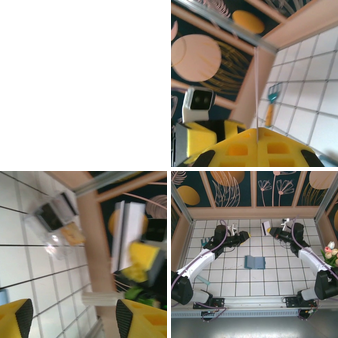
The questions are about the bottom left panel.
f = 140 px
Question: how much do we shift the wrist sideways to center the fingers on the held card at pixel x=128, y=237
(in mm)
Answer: Something like 70 mm right.

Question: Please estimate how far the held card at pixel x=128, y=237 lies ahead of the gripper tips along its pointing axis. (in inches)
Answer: 3.9 in.

